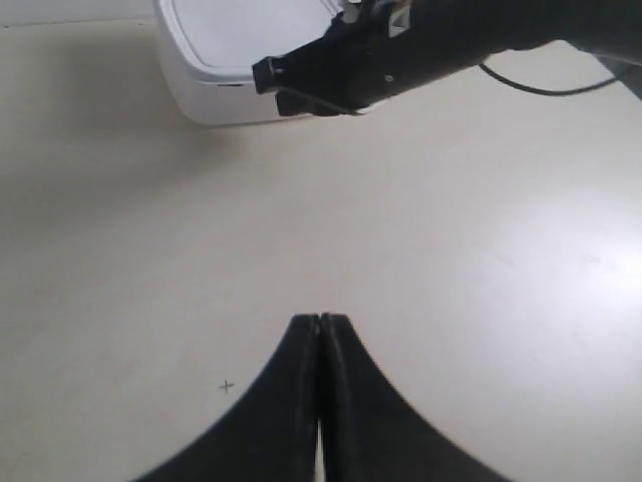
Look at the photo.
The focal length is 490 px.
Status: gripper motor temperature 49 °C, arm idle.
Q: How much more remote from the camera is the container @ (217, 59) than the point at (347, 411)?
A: Roughly 13.1 inches
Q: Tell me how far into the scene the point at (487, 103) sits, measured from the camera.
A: Roughly 24.2 inches
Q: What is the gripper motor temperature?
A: The gripper motor temperature is 49 °C.
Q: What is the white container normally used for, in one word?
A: Storage
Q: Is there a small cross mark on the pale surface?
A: Yes, there is a small dark cross mark on it.
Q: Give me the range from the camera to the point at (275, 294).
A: Roughly 14.6 inches
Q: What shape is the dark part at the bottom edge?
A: It is a wedge that narrows toward the top.
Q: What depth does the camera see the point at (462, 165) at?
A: Roughly 20.8 inches
